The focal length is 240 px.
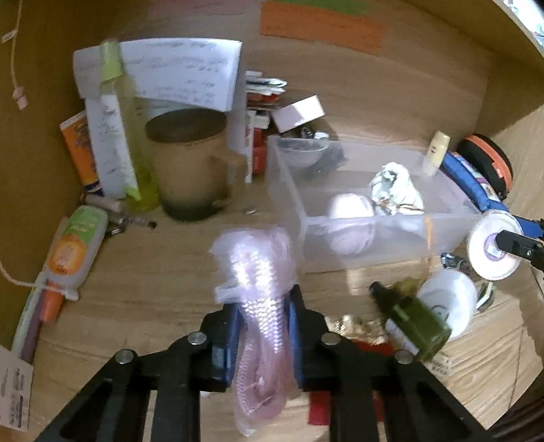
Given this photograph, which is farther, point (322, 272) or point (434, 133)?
point (434, 133)

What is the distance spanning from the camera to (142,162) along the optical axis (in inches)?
9.71

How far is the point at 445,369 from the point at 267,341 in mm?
184

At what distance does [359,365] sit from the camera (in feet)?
0.201

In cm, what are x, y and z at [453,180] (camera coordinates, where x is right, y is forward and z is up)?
(37.6, 39.3, 8.9)

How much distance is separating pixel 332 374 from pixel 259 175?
321mm

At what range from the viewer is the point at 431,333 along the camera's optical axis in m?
0.137

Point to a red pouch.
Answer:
(379,348)

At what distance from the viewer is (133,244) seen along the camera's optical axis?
24.1 cm

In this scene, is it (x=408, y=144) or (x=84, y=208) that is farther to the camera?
(x=408, y=144)

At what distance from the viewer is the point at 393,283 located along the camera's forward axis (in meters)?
0.230

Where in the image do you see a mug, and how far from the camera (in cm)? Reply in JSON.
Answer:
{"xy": [190, 166], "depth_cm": 22.2}

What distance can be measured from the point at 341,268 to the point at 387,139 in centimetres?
33.3

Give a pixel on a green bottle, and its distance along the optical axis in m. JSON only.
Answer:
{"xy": [414, 323], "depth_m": 0.152}

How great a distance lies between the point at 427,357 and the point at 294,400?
0.359 feet

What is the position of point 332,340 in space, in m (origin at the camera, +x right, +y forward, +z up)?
(0.021, 0.074, -0.041)

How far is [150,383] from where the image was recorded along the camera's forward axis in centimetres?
6.0

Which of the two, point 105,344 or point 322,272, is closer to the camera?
point 105,344

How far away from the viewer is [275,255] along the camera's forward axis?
4.28 inches

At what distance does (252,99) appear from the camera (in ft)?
0.853

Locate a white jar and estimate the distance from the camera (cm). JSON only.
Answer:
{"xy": [450, 300], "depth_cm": 15.7}
